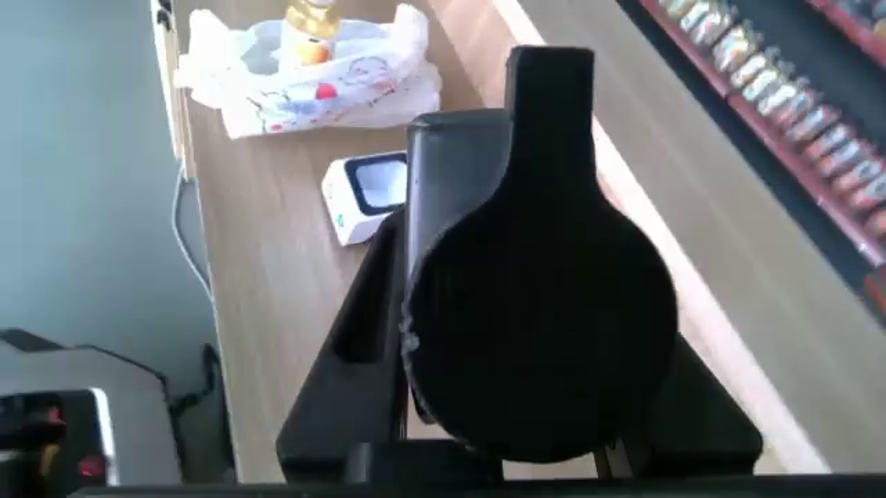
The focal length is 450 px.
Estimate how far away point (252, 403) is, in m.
0.406
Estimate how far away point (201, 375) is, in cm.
100.3
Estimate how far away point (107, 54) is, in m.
1.394
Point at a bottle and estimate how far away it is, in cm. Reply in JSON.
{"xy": [321, 32], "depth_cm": 54.7}
